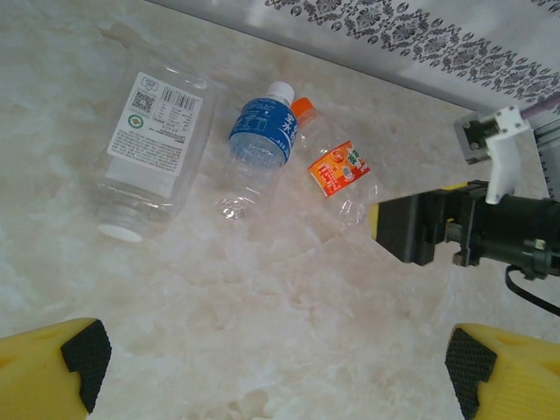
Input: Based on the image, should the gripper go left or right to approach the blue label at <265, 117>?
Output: left
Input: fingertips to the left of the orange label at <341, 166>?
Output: yes
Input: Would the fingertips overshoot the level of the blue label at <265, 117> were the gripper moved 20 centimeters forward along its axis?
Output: no
